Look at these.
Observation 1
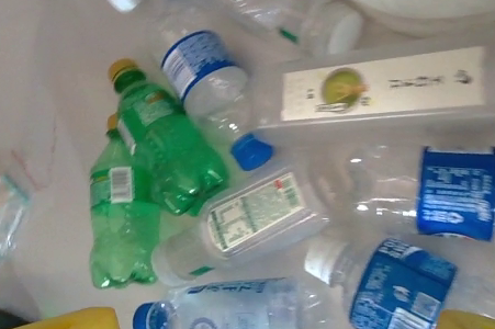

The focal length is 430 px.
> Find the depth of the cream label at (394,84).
Relative to the camera, the cream label at (394,84) sits at a depth of 10.1 inches.
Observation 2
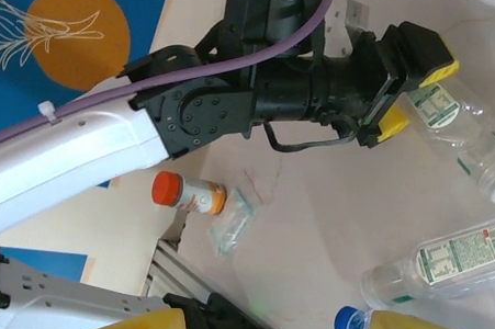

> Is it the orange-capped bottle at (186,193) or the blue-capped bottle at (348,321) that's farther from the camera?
When the orange-capped bottle at (186,193) and the blue-capped bottle at (348,321) are compared by camera distance, the farther is the orange-capped bottle.
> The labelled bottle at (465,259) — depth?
The picture puts the labelled bottle at (465,259) at a depth of 13.5 inches.
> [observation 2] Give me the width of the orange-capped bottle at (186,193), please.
The width across the orange-capped bottle at (186,193) works out to 1.8 inches.
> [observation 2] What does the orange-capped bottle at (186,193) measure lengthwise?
The actual length of the orange-capped bottle at (186,193) is close to 4.6 inches.
